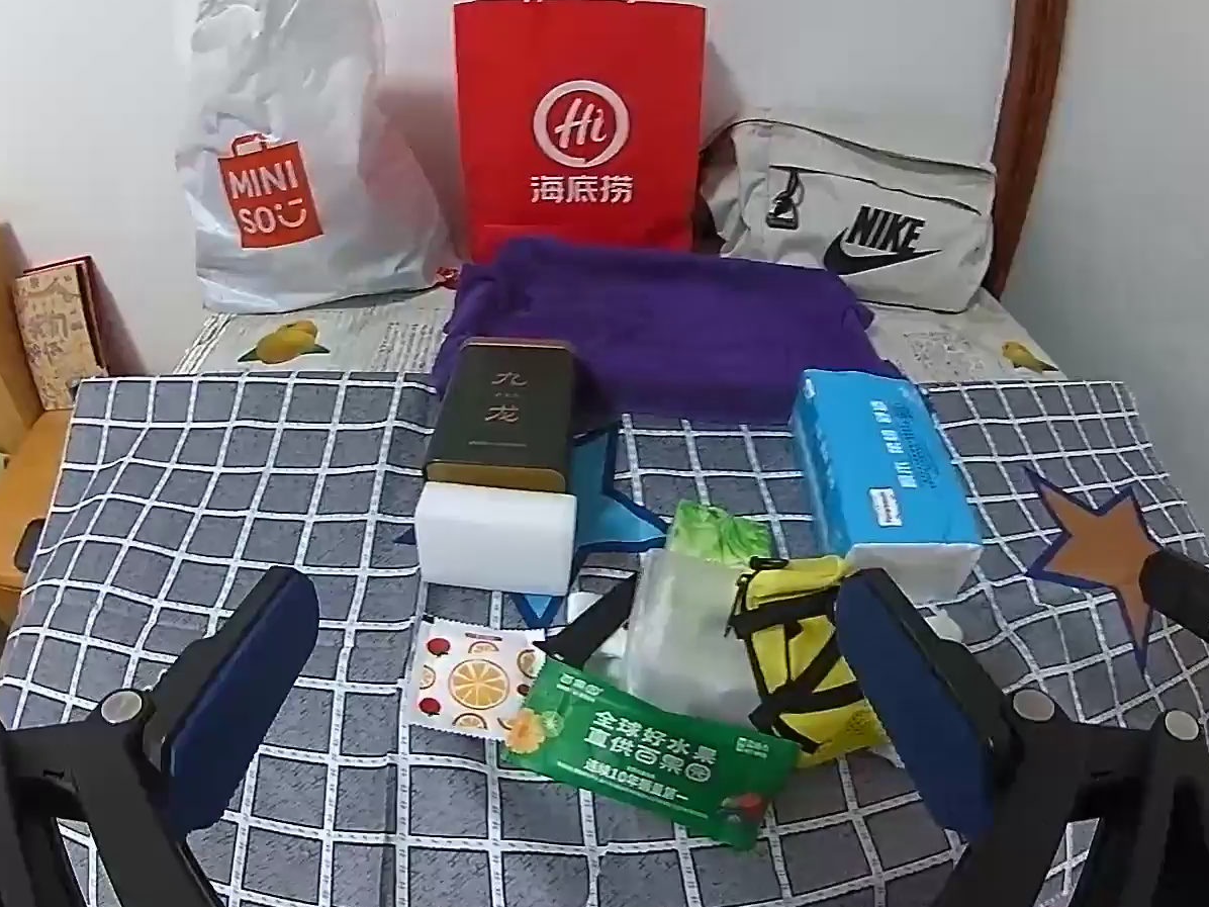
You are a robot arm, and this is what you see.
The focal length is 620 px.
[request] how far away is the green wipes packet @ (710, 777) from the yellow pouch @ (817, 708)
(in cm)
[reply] 5.8 centimetres
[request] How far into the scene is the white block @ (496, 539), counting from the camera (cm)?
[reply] 30.4 centimetres
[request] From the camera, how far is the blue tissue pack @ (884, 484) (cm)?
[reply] 31.7 centimetres
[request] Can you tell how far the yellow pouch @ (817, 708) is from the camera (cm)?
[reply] 24.4 centimetres
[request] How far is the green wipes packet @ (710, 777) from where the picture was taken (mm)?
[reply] 233 millimetres
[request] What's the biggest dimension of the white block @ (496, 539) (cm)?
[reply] 8.0 centimetres
